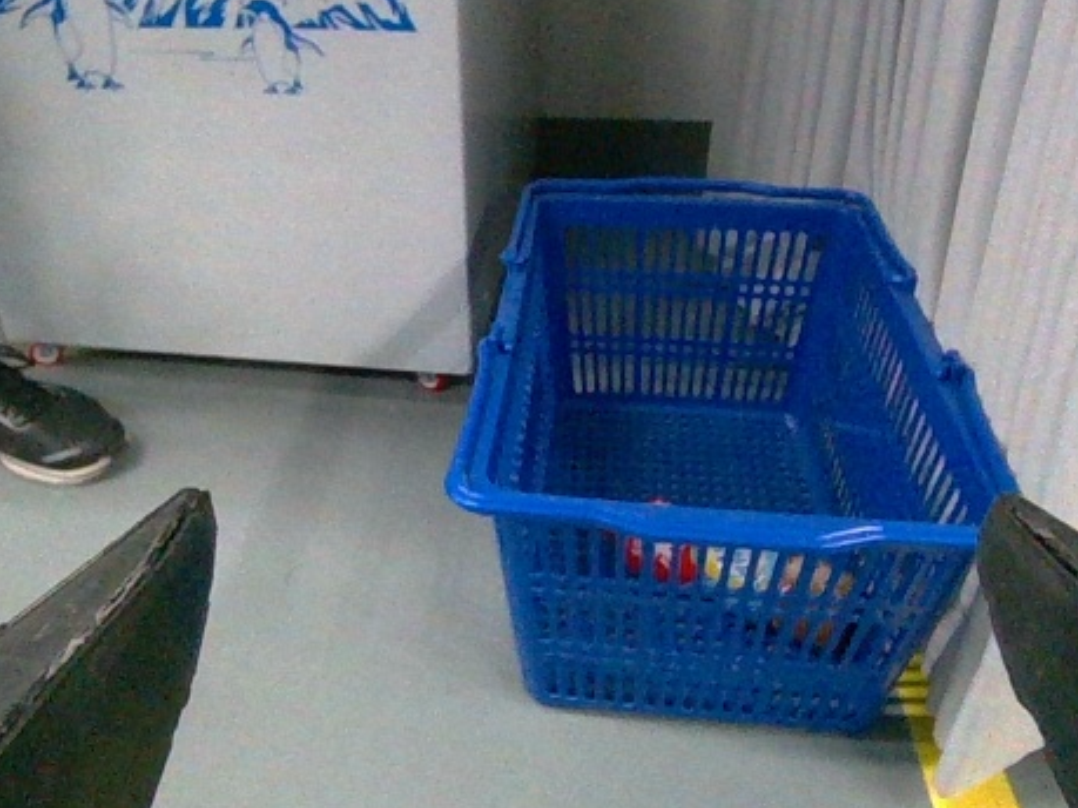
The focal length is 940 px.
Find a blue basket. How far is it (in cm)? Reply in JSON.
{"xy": [724, 449], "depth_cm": 89.1}
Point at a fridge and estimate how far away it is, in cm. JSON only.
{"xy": [186, 50], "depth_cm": 85.2}
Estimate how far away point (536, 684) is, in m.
0.690
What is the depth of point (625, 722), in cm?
69.9
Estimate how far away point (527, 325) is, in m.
0.734
